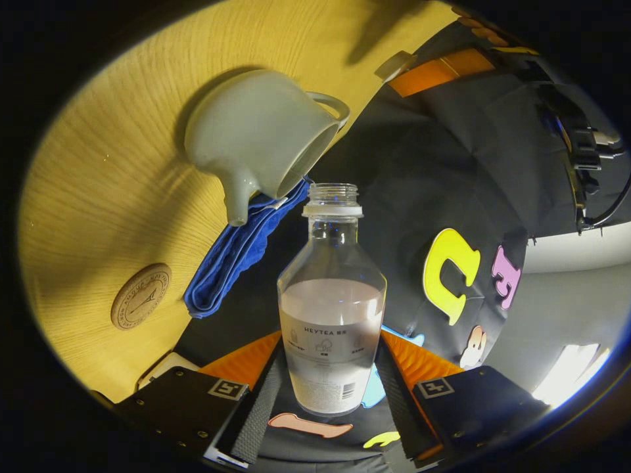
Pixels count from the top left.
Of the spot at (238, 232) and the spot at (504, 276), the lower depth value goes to the spot at (238, 232).
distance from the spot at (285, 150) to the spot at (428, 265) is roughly 64 cm
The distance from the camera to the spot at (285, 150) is 5 cm.
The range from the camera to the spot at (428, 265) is 57 cm.
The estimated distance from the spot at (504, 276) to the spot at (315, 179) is 89 cm.
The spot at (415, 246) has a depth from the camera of 58 cm.
